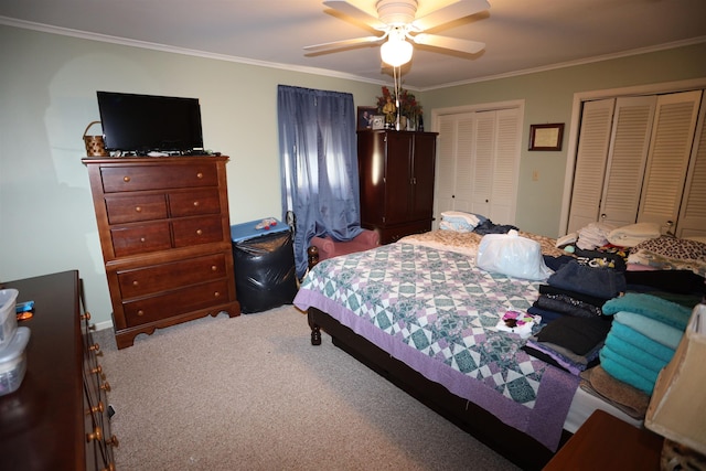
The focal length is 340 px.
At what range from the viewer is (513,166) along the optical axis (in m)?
4.29

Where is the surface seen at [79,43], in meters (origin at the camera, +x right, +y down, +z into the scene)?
(-2.18, -1.53, 2.68)

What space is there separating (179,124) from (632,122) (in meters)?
4.35

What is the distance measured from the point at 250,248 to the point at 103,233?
118cm

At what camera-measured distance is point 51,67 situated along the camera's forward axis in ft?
8.57

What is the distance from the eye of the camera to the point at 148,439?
191cm

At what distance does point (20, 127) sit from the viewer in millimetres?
2572

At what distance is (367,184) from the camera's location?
449cm

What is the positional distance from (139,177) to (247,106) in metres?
1.40

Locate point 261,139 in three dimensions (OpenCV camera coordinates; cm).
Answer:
(-102, -107, 376)

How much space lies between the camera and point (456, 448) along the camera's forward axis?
1840mm

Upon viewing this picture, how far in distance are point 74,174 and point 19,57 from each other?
34.8 inches

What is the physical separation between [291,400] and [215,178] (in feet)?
6.59

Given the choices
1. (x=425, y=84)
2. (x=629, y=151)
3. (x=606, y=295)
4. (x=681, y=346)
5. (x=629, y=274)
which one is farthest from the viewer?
(x=425, y=84)

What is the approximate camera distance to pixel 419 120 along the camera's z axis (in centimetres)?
485

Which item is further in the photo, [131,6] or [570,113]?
[570,113]

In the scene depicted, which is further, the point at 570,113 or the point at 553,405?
the point at 570,113

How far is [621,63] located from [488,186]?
1822 millimetres

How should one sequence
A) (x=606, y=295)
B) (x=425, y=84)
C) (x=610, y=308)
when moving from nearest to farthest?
(x=610, y=308) → (x=606, y=295) → (x=425, y=84)

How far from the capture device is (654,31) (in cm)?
268

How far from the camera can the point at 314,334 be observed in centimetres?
281

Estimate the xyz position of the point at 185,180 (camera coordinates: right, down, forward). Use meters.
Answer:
(-1.45, -0.48, 2.93)

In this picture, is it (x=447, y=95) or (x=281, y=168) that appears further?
(x=447, y=95)
